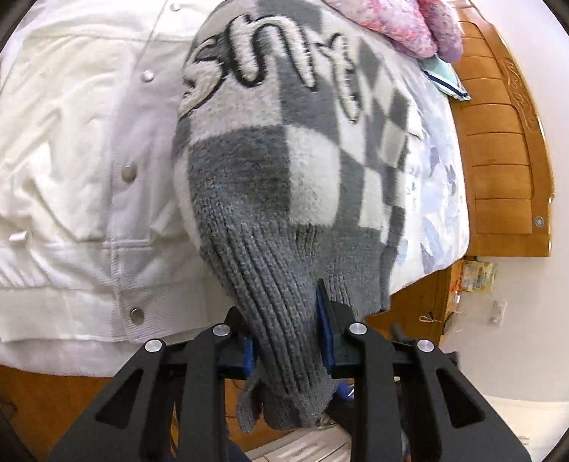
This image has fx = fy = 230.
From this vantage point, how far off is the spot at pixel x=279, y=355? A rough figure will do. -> About 9 centimeters from the camera.
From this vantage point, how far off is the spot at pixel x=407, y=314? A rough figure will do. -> About 102 centimeters from the camera.
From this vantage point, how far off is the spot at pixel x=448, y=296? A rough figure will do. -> About 87 centimeters from the camera.
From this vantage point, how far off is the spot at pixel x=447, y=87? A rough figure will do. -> About 74 centimeters from the camera.
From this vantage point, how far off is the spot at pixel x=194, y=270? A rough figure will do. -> About 21 centimeters from the camera.
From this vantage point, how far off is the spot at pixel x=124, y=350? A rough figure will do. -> About 16 centimeters from the camera.
